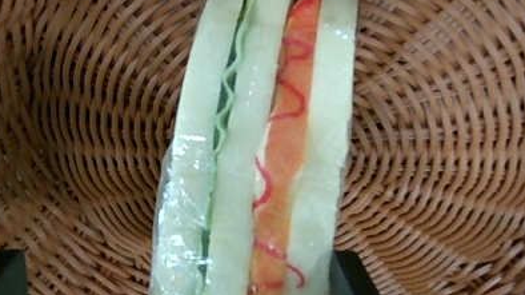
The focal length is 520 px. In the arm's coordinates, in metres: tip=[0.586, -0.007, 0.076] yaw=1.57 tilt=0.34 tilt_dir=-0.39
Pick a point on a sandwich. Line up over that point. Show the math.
Sandwich: at (175, 284)
Spot straight below the gripper: (182, 258)
Offset right in the image ≈ 0.002 m
Offset up in the image ≈ 0.007 m (measured in the arm's xy plane; from this camera angle, the point appears below the landing spot)
Image right, in the arm's axes = (cos(yaw), sin(yaw)) = (cos(1.57), sin(1.57)) = (0.001, 1.000)
Image up, in the arm's axes = (-sin(yaw), cos(yaw)) = (-1.000, 0.001)
Move = offset right · image right + offset up · image up = 0.002 · (0.001, 1.000) + 0.007 · (-1.000, 0.001) = (-0.007, 0.002) m
Goal = tip + move = (0.586, -0.007) + (-0.007, 0.002) = (0.579, -0.005) m
Distance to move = √((-0.007)² + 0.002²) = 0.007 m
Already lined up (within 0.02 m)? 0.007 < 0.02, so yes
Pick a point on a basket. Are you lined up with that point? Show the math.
Basket: at (31, 99)
Spot straight below the gripper: (182, 258)
Offset right in the image ≈ -0.078 m
Offset up in the image ≈ 0.017 m
Image right, in the arm's axes = (cos(yaw), sin(yaw)) = (cos(1.57), sin(1.57)) = (0.001, 1.000)
Image up, in the arm's axes = (-sin(yaw), cos(yaw)) = (-1.000, 0.001)
Move = offset right · image right + offset up · image up = -0.078 · (0.001, 1.000) + 0.017 · (-1.000, 0.001) = (-0.017, -0.078) m
Goal = tip + move = (0.586, -0.007) + (-0.017, -0.078) = (0.569, -0.085) m
Distance to move = √((-0.017)² + (-0.078)²) = 0.080 m
Lined up (within 0.02 m)? 0.080 ≥ 0.02, so no
